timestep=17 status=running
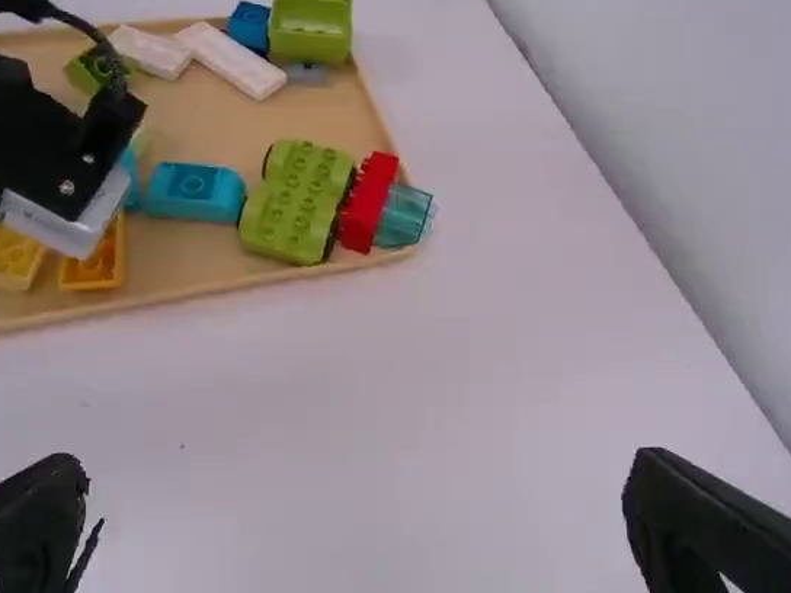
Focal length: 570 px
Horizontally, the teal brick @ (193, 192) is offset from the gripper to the left.
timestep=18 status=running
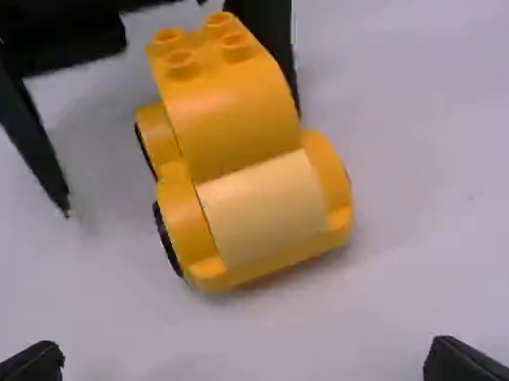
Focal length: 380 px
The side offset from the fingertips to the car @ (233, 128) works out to 0.3 centimetres left.
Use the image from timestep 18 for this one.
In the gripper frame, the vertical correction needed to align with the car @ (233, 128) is 5.0 centimetres up.
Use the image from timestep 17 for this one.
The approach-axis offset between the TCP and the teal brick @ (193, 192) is 28.3 centimetres.
